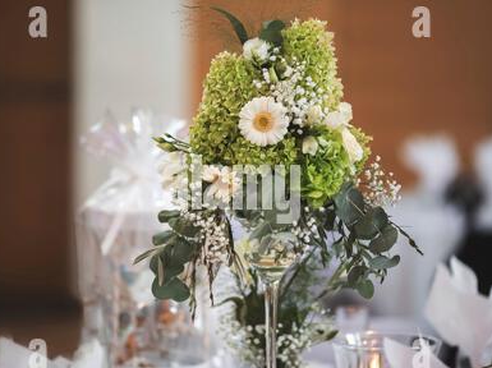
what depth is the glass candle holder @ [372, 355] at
6.1 feet
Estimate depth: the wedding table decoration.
5.3 feet
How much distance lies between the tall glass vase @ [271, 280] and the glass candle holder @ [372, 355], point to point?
0.7 feet
